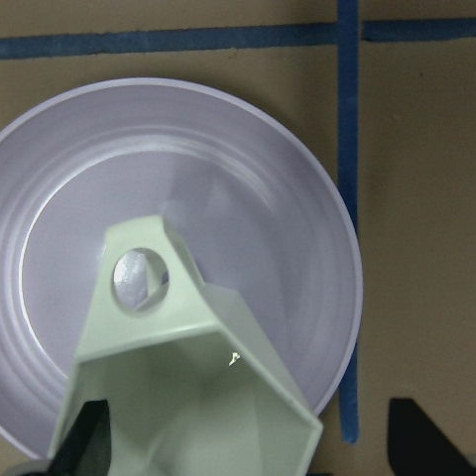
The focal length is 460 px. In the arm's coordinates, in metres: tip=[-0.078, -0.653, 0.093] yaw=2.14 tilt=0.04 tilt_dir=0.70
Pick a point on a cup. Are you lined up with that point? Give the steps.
Cup: at (192, 397)
Where the gripper would land: (240, 335)
Error right in the image ≈ -0.024 m
Error up in the image ≈ -0.028 m
Image right, in the arm's axes = (cos(yaw), sin(yaw)) = (cos(2.14), sin(2.14)) = (-0.539, 0.842)
Image up, in the arm's axes = (-sin(yaw), cos(yaw)) = (-0.842, -0.539)
Move = error right × image right + error up × image up = -0.024 × (-0.539, 0.842) + (-0.028) × (-0.842, -0.539) = (0.037, -0.005) m
New position = tip + move = (-0.078, -0.653) + (0.037, -0.005) = (-0.041, -0.658) m
Distance to move = √(0.037² + (-0.005)²) = 0.037 m
Lined up (within 0.02 m)? 0.037 ≥ 0.02, so no
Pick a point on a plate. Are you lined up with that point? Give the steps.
Plate: at (16, 297)
Where the gripper would land: (240, 335)
Error right in the image ≈ -0.112 m
Error up in the image ≈ 0.020 m
Image right, in the arm's axes = (cos(yaw), sin(yaw)) = (cos(2.14), sin(2.14)) = (-0.539, 0.842)
Image up, in the arm's axes = (-sin(yaw), cos(yaw)) = (-0.842, -0.539)
Move = error right × image right + error up × image up = -0.112 × (-0.539, 0.842) + 0.020 × (-0.842, -0.539) = (0.044, -0.105) m
New position = tip + move = (-0.078, -0.653) + (0.044, -0.105) = (-0.034, -0.758) m
Distance to move = √(0.044² + (-0.105)²) = 0.114 m
Lined up (within 0.02 m)? 0.114 ≥ 0.02, so no
